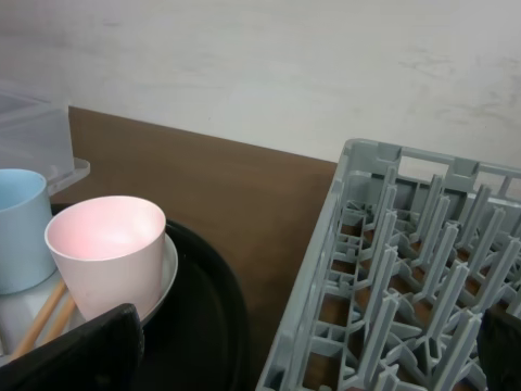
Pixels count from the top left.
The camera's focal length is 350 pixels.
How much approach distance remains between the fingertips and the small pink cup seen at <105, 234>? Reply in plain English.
Something like 16.8 cm.
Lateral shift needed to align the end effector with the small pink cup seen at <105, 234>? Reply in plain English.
From here, 16.2 cm left.
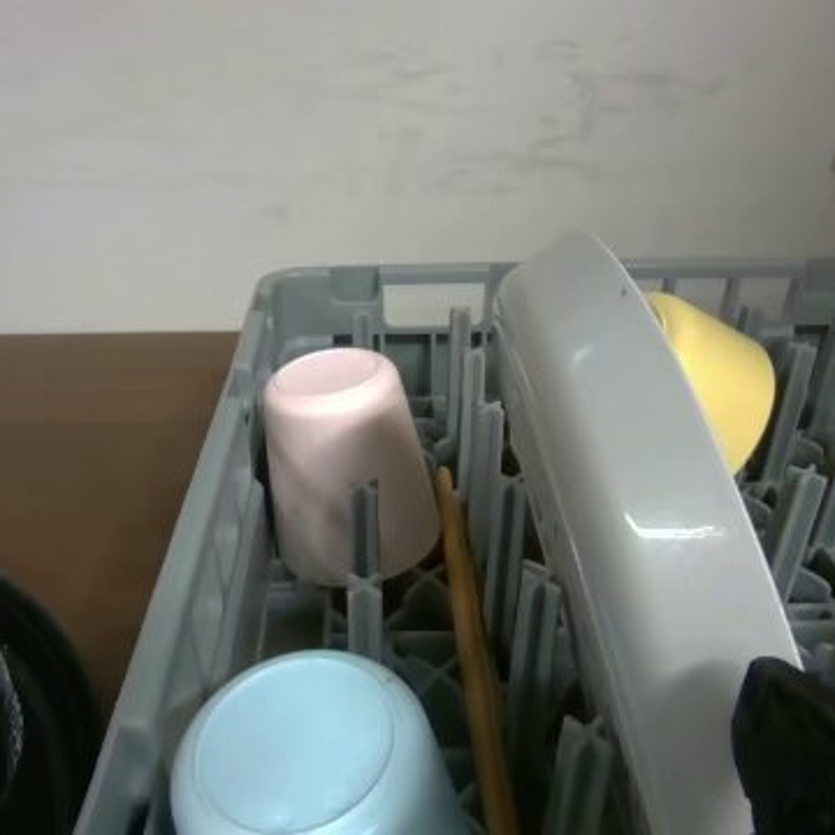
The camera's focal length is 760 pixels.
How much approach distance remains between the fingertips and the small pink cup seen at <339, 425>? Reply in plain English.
Something like 19.7 cm.
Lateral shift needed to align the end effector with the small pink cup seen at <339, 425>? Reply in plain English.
From here, 1.4 cm left.
